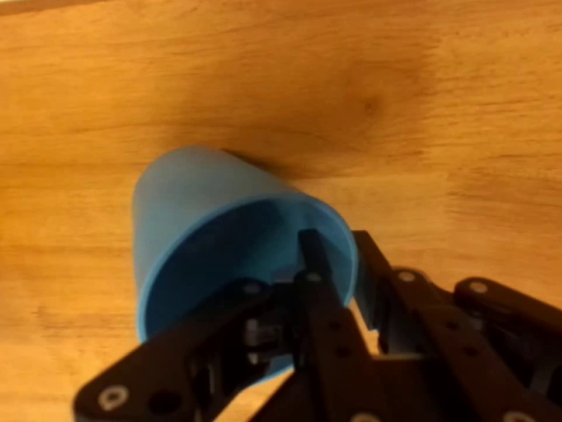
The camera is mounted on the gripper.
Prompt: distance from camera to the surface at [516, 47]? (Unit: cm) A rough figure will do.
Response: 17 cm

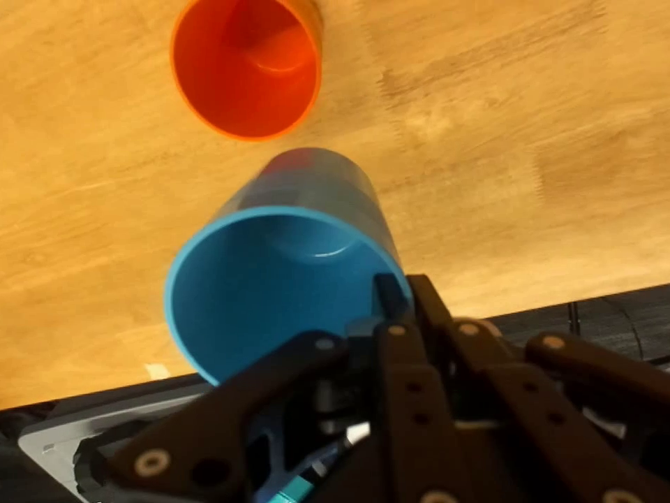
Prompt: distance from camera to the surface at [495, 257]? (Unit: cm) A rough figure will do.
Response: 40 cm

